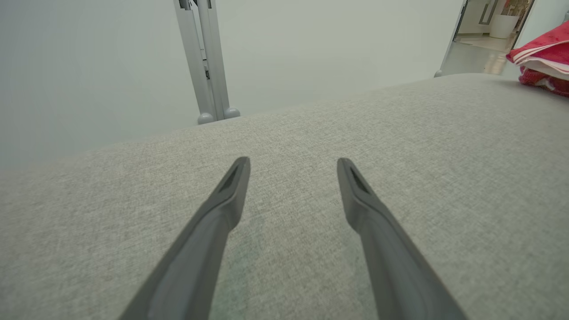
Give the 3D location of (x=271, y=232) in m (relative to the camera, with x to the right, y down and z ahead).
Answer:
(-0.007, 0.040, 0.112)

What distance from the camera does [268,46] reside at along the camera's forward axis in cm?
54.1

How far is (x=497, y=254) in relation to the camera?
0.10 meters

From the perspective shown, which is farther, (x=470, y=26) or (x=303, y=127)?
(x=470, y=26)

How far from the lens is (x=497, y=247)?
10.2cm

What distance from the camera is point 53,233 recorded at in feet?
0.36

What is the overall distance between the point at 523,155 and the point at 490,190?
0.07 metres

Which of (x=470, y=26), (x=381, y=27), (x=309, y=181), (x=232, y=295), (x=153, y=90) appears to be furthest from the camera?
(x=470, y=26)

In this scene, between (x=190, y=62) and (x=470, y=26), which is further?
(x=470, y=26)

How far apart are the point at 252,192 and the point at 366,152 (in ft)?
0.31

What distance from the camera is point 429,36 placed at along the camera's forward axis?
809mm

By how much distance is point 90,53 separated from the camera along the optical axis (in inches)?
15.26

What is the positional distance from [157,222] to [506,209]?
0.656ft

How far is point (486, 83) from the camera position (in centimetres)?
34.7

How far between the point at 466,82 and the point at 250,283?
450mm

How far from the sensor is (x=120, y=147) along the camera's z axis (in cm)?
19.4

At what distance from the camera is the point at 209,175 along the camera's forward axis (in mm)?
151

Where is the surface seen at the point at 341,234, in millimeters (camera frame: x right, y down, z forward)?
(29, 41, 110)

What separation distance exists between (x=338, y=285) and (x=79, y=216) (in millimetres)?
146

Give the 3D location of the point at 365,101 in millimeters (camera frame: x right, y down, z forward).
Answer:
(104, -68, 281)

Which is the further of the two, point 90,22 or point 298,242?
point 90,22

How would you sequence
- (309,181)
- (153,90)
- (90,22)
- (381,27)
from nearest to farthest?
1. (309,181)
2. (90,22)
3. (153,90)
4. (381,27)

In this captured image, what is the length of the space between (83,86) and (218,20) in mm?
300
